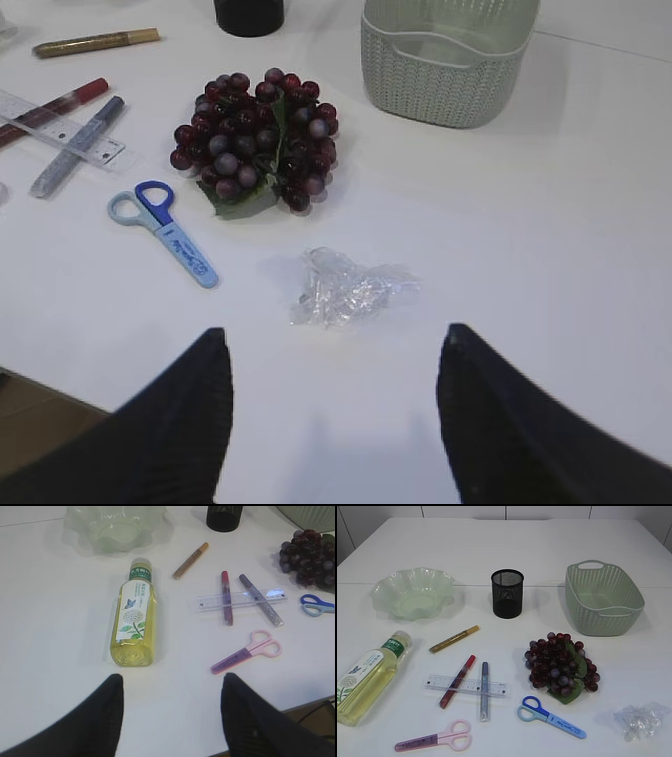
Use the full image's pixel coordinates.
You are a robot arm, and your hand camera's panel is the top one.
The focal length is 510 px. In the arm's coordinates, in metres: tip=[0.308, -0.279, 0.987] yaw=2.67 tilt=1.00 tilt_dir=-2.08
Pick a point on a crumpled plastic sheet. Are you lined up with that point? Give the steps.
Crumpled plastic sheet: at (347, 286)
Where the gripper would land, going straight down: (303, 478)
Error right in the picture ≈ 0.030 m
Error up in the picture ≈ 0.131 m
Picture right, in the arm's axes = (cos(yaw), sin(yaw)) = (cos(2.67), sin(2.67)) = (-0.891, 0.454)
Picture up, in the arm's axes = (-sin(yaw), cos(yaw)) = (-0.454, -0.891)
Move = error right × picture right + error up × picture up = 0.030 × (-0.891, 0.454) + 0.131 × (-0.454, -0.891) = (-0.086, -0.103) m
New position = tip + move = (0.308, -0.279) + (-0.086, -0.103) = (0.222, -0.382) m
Length of the move = √((-0.086)² + (-0.103)²) = 0.134 m
Lined up (within 0.02 m)? 0.134 ≥ 0.02, so no
